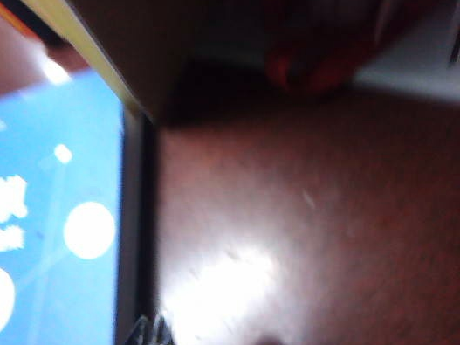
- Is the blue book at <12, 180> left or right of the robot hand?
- Left
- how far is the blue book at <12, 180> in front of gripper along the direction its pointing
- 0.093 meters
